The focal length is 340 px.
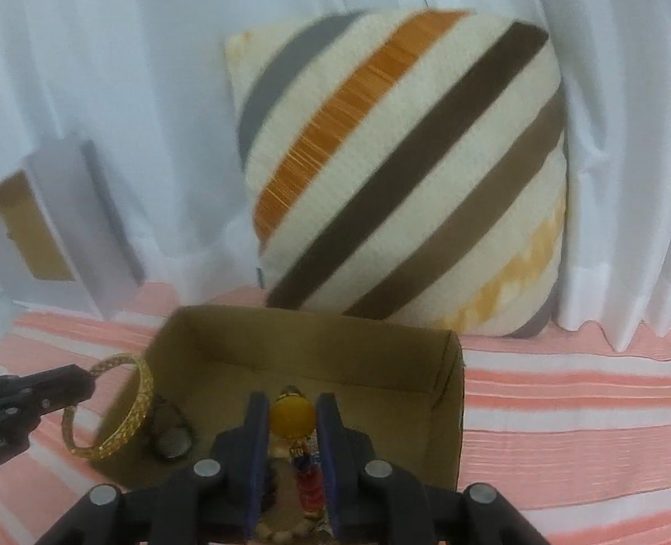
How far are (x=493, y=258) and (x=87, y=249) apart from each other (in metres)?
0.564

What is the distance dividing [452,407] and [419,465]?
0.068 metres

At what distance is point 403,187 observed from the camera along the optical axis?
1.059 ft

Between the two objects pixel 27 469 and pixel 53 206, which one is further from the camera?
pixel 53 206

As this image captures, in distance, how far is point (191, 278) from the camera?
46.6 centimetres

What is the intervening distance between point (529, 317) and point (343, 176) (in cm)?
26.7

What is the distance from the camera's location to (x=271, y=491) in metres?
0.250

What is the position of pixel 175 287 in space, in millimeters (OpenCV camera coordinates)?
(-243, 19, 482)

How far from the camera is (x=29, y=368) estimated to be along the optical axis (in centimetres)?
39.1

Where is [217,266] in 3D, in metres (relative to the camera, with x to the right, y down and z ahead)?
(-0.170, -0.011, 0.476)

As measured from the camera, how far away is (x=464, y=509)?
6.0 cm

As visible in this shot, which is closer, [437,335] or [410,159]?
[437,335]

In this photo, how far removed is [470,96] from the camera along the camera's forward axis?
0.944 ft

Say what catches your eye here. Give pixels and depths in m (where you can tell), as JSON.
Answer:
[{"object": "red bead strand", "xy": [310, 488]}, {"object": "round yellow bead", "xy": [292, 416], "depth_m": 0.104}]

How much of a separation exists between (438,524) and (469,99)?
0.340 metres

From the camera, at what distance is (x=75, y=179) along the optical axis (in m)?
0.403

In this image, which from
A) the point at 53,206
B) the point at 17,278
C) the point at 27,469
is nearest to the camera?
the point at 27,469

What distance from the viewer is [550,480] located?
231 millimetres
